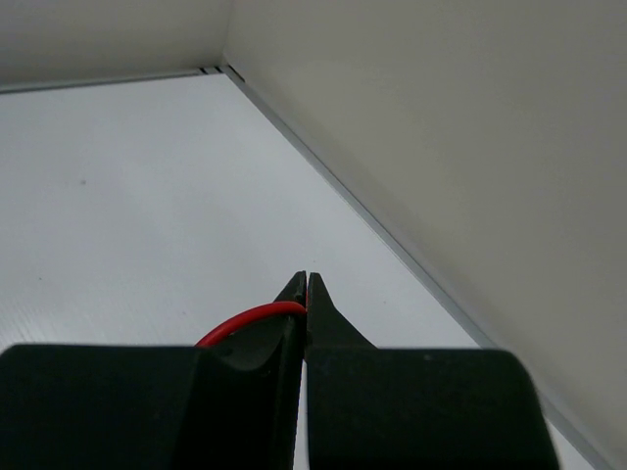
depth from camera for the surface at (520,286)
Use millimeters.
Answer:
The surface at (520,286) sits about 447 mm away.
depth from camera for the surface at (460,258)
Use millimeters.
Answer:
The surface at (460,258) sits about 491 mm away.
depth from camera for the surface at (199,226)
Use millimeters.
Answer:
The surface at (199,226) sits about 424 mm away.
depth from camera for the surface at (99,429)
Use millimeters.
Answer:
The surface at (99,429) sits about 30 mm away.
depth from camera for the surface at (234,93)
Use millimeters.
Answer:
The surface at (234,93) sits about 605 mm away.
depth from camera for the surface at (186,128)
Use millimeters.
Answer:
The surface at (186,128) sits about 513 mm away.
